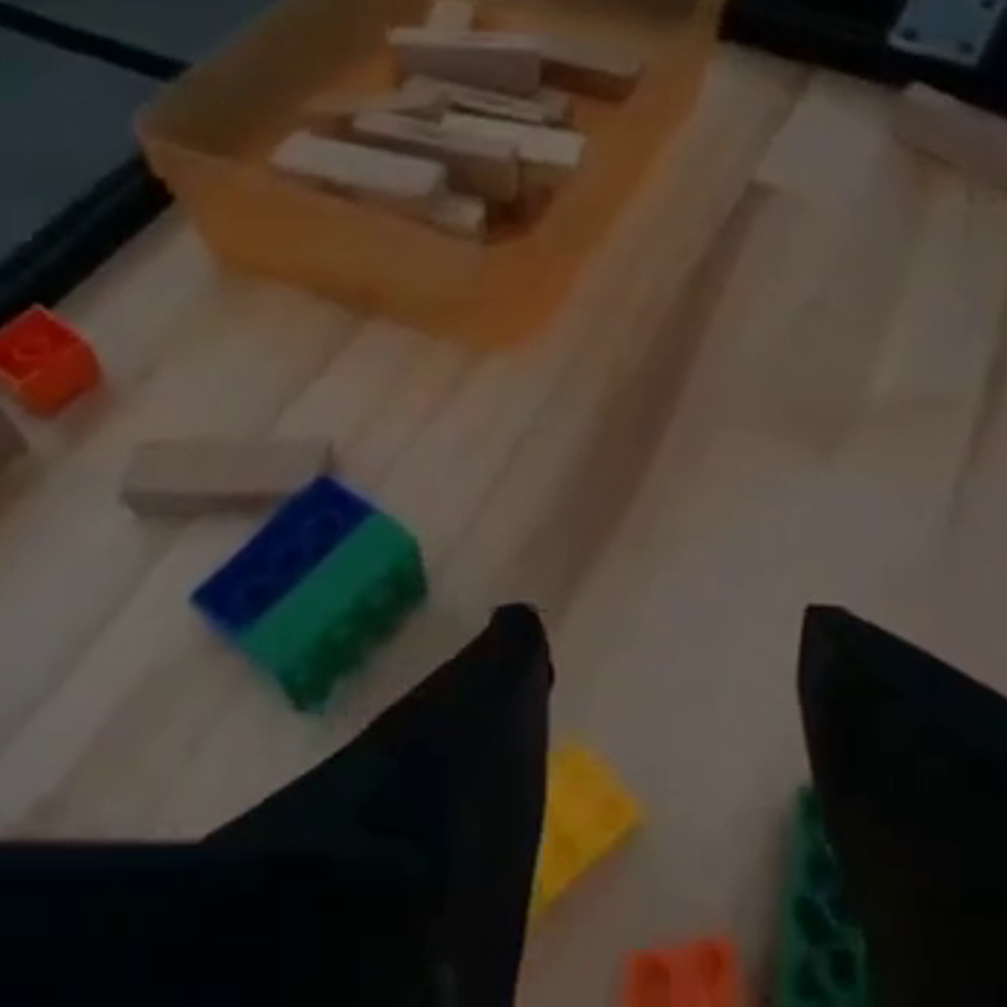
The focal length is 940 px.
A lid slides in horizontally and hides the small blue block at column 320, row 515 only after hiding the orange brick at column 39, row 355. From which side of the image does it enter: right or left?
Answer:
left
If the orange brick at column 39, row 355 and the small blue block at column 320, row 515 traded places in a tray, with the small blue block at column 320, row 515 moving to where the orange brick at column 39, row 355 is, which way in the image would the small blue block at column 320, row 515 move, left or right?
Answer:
left
